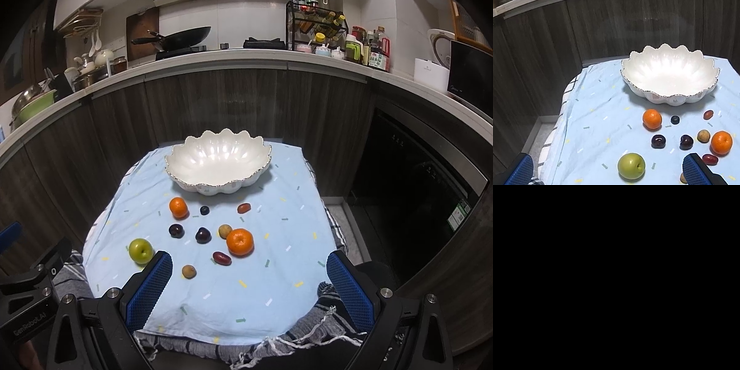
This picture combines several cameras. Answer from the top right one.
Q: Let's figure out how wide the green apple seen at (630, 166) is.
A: approximately 4.9 centimeters
